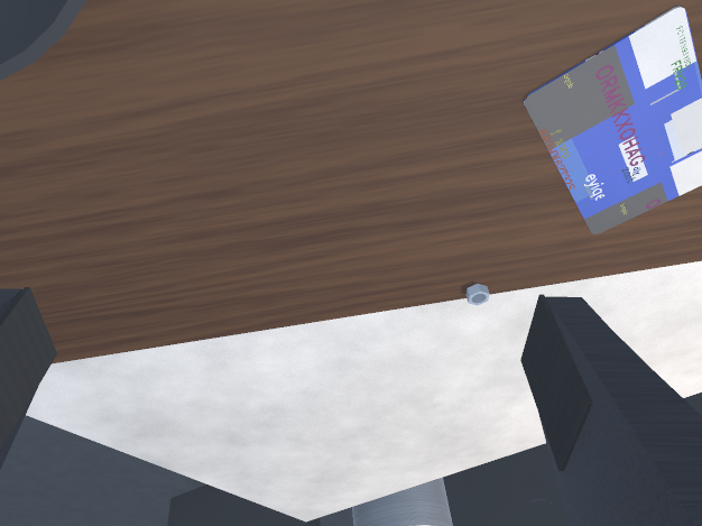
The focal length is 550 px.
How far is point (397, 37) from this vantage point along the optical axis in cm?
17.0

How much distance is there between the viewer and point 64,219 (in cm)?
21.0

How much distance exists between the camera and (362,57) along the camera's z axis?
0.569 ft

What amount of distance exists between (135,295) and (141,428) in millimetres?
129

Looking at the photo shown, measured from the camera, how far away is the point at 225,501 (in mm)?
2449

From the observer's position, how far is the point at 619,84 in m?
0.19

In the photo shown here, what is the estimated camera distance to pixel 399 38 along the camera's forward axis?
17.0 centimetres

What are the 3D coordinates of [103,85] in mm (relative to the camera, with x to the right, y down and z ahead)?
(-78, -56, 172)

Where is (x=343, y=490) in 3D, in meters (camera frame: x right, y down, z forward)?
(-0.006, 0.182, 0.439)

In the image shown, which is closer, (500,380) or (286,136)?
(286,136)

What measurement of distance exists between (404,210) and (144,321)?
13.4 cm

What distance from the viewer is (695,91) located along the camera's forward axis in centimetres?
19.3

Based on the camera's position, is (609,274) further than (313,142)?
Yes

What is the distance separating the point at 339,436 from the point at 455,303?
149mm

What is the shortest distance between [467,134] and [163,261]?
5.28 inches

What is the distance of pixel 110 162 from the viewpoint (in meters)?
0.19

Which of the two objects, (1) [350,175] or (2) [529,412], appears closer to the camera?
(1) [350,175]
